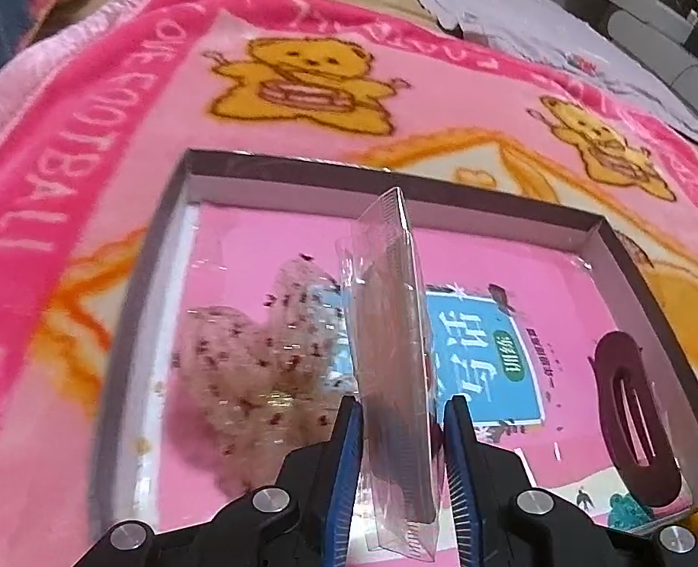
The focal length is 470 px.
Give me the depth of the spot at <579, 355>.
It's roughly 26.2 centimetres from the lens.
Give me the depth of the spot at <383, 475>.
It's roughly 11.2 centimetres from the lens.
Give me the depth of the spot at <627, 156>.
It's roughly 52.5 centimetres from the lens.
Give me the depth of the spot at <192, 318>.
It's roughly 16.7 centimetres from the lens.
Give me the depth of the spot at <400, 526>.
It's roughly 11.0 centimetres from the lens.
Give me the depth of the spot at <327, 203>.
It's roughly 29.3 centimetres from the lens.
